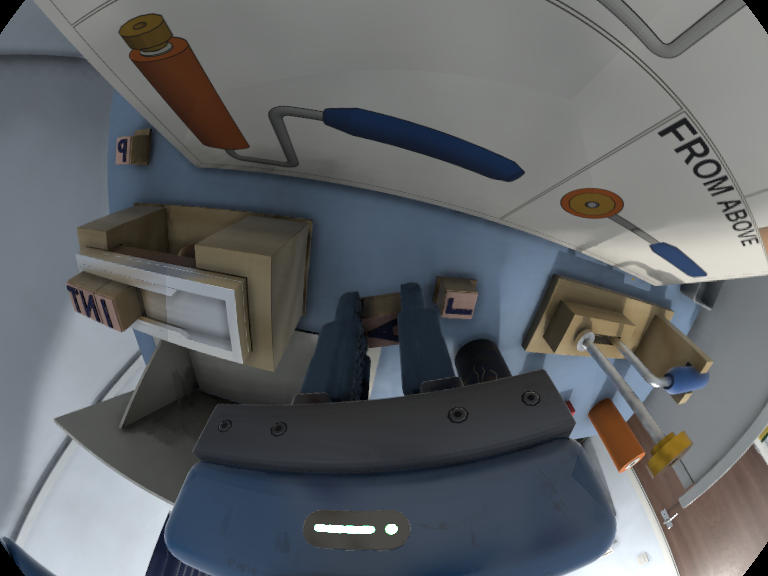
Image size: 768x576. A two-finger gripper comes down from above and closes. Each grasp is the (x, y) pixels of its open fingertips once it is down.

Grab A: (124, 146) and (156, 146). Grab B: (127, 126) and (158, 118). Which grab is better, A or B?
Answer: A

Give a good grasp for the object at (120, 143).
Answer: [[127, 130], [154, 168]]

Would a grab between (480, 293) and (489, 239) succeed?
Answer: No

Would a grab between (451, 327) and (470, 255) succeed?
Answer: Yes

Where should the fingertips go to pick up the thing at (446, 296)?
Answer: [[446, 329], [468, 251]]

